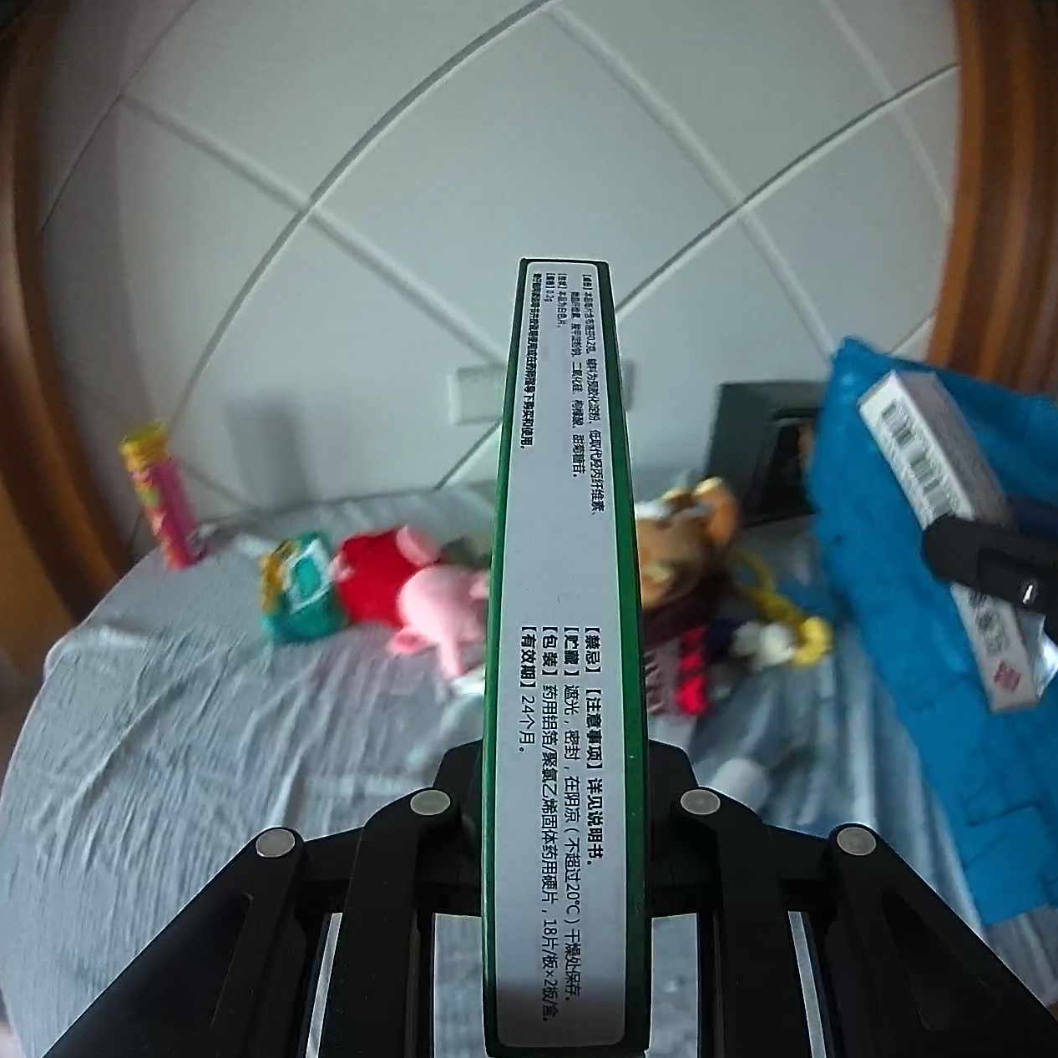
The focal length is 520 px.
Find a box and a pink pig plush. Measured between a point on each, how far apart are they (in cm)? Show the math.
Box: at (564, 709), depth: about 7.2 cm
Pink pig plush: at (442, 596), depth: about 44.5 cm
Offset in the image plane: about 10.9 cm
Depth offset = 44.5 - 7.2 = 37.3 cm
Distance = sqrt(offset in the image plane^2 + depth offset^2) = sqrt(10.9^2 + 37.3^2) = 38.9 cm
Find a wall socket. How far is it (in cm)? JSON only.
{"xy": [475, 385], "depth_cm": 68.5}
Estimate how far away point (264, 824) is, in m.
0.34
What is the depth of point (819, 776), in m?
0.40
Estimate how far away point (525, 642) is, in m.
0.08
